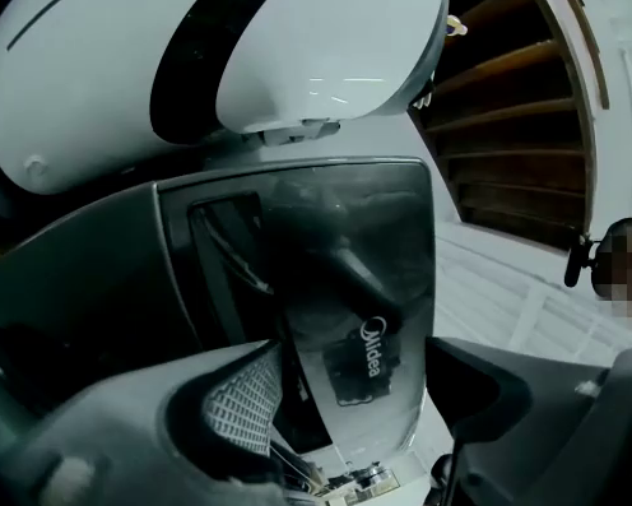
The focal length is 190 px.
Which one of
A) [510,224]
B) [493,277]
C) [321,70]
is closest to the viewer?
[321,70]

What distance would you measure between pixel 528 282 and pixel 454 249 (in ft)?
2.873

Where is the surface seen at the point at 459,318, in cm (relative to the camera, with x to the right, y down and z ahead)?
(188.7, 90.7, 207.3)

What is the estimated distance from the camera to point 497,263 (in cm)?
123.3

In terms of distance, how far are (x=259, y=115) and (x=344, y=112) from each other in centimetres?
17.3

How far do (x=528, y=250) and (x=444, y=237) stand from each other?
99.6 centimetres

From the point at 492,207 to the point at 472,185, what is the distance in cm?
30.9

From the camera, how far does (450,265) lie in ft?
7.030

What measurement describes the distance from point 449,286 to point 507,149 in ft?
6.431

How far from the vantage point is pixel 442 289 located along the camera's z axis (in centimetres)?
235.8

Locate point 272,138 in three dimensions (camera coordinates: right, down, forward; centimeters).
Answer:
(-26.4, -63.6, 99.2)

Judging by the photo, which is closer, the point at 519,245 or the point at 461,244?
the point at 519,245

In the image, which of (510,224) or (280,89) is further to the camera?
(510,224)

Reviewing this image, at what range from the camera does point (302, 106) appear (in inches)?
11.46

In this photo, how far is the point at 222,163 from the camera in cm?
128.0

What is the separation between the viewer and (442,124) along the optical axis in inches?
42.52

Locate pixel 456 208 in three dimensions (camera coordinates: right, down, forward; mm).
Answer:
(1442, -468, 1631)

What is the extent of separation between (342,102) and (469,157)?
1606 mm

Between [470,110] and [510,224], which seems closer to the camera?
[470,110]

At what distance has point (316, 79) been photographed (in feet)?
0.765

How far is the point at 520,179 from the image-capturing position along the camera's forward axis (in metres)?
0.804

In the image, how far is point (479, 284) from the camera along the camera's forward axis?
66.84 inches

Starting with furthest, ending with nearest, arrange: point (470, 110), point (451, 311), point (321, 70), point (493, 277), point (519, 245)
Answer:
point (451, 311), point (493, 277), point (519, 245), point (470, 110), point (321, 70)
